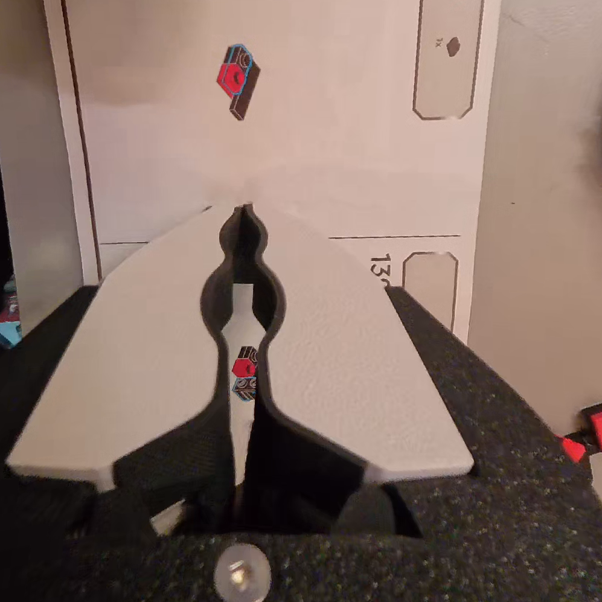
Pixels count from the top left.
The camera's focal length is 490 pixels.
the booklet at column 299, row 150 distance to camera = 143 millimeters
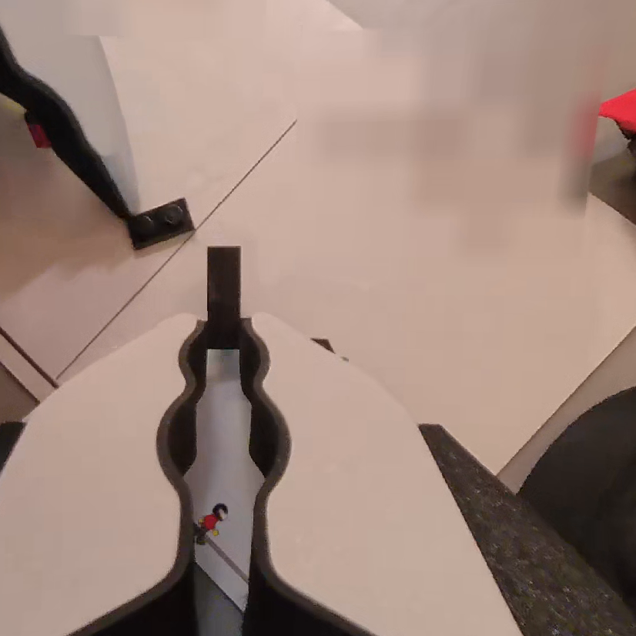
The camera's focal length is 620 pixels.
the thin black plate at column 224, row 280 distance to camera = 143 millimeters
